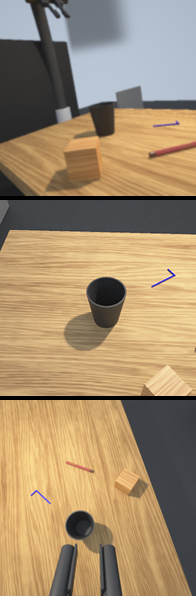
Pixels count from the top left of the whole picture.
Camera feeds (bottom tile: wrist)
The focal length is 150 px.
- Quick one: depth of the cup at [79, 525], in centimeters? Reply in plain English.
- The cup at [79, 525] sits 45.5 cm from the camera.
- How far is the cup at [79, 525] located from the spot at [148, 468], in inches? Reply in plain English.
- The Euclidean distance from the cup at [79, 525] to the spot at [148, 468] measures 44.9 in.
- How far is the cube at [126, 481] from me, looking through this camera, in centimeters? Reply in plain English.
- Relative to the camera, the cube at [126, 481] sits at a depth of 43.7 cm.
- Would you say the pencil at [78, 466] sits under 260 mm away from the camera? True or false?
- False.
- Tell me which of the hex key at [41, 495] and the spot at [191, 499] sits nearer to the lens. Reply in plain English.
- Of the hex key at [41, 495] and the spot at [191, 499], the shallower in depth is the hex key at [41, 495].
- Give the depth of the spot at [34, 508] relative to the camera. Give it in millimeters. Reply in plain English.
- The spot at [34, 508] appears at a camera distance of 478 mm.
